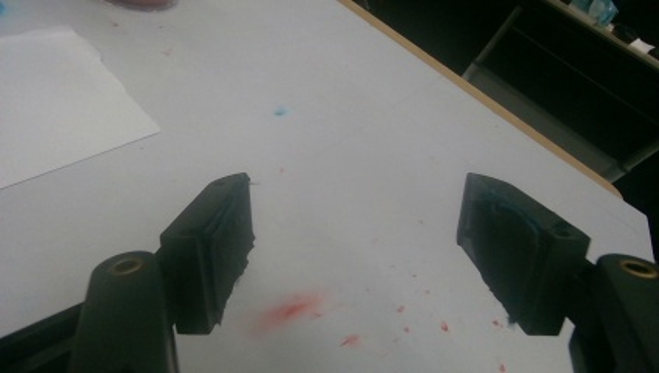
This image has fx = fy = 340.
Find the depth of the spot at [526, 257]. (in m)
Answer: Approximately 0.071 metres
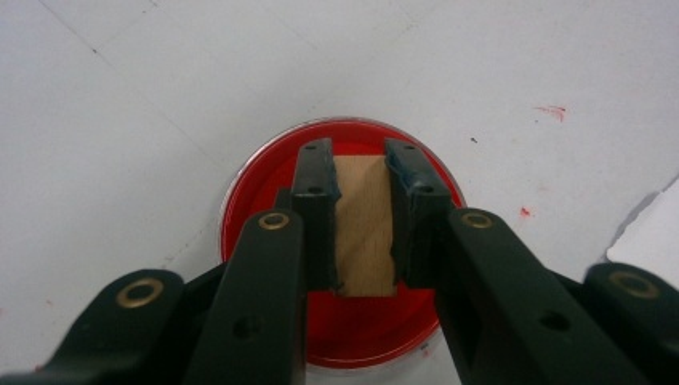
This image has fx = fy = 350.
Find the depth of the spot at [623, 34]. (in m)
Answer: Approximately 0.144 metres
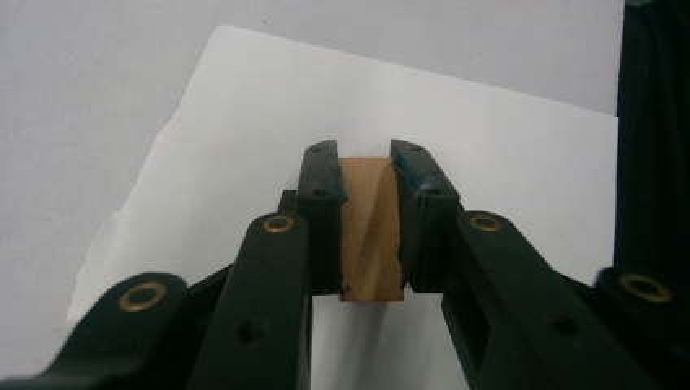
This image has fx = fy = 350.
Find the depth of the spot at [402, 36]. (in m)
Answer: Approximately 0.124 metres
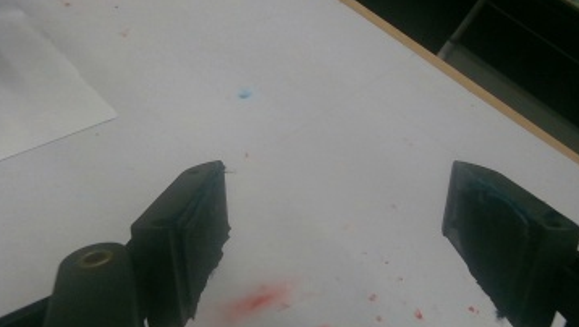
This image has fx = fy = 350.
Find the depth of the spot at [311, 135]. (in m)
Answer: Approximately 0.251 metres
